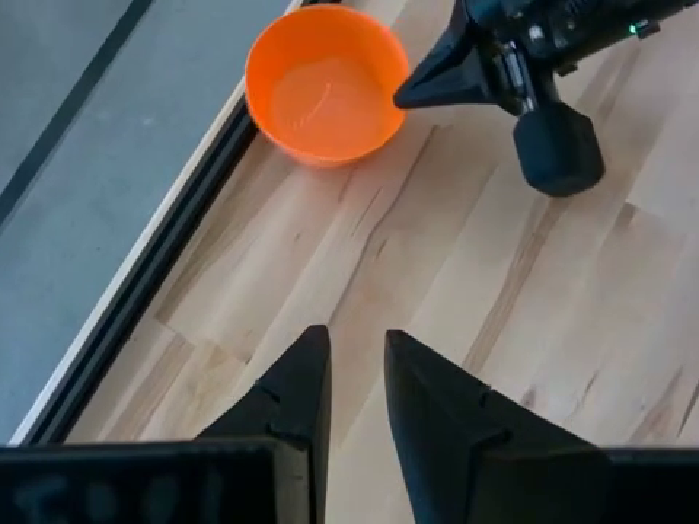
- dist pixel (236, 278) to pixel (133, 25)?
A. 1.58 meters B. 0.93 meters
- A.
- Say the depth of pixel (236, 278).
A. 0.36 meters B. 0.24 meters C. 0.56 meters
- A.
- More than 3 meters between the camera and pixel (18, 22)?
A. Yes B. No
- B.
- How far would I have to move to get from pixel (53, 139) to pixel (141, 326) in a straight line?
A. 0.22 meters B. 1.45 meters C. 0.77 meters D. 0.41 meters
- B.
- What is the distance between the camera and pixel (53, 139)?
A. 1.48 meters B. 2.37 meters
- A.
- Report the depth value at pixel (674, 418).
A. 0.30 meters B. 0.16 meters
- A.
